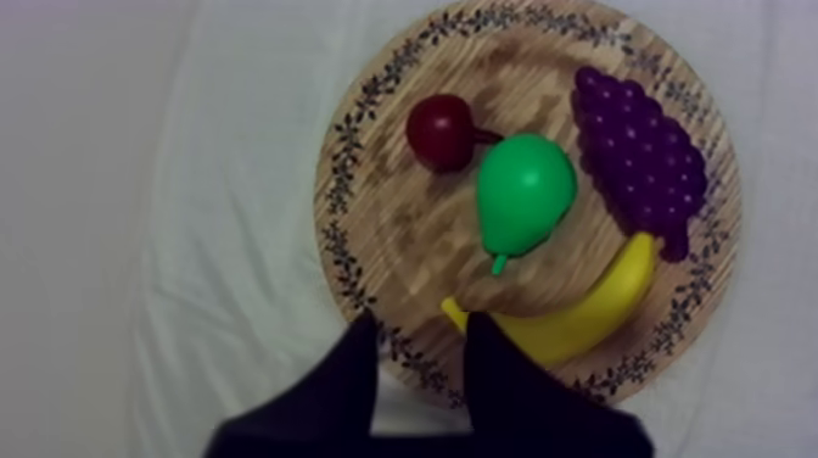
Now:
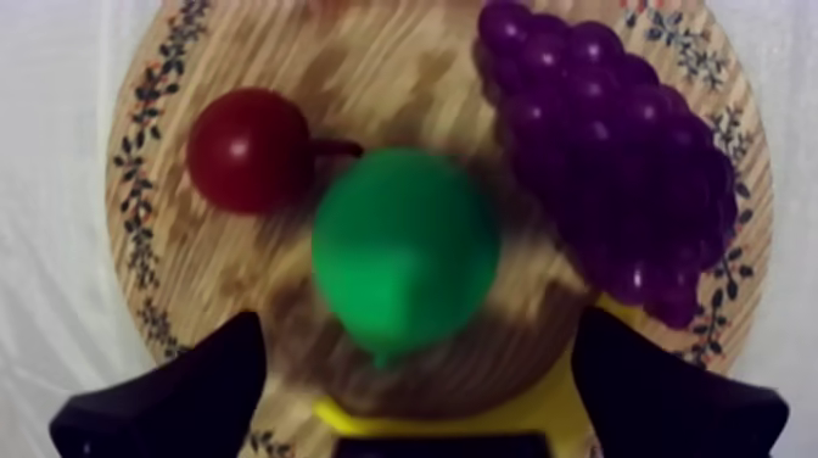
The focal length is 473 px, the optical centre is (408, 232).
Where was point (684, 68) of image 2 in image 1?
[685, 113]
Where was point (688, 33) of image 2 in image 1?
[688, 94]
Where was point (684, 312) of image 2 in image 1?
[680, 247]
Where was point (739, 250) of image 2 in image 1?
[718, 221]
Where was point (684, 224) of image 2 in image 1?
[671, 178]
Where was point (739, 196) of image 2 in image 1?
[718, 187]
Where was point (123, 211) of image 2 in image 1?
[333, 160]
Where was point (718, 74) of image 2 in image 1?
[705, 117]
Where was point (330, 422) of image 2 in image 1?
[450, 314]
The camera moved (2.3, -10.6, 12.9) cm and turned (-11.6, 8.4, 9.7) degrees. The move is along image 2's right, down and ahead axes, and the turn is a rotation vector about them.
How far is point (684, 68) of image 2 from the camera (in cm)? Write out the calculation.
Match in image 1: (685, 113)
Lens distortion: too large to triangulate
Depth ~ 15.5 cm
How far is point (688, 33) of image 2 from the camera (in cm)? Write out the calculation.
Match in image 1: (688, 94)
Lens distortion: too large to triangulate
Depth ~ 15.1 cm
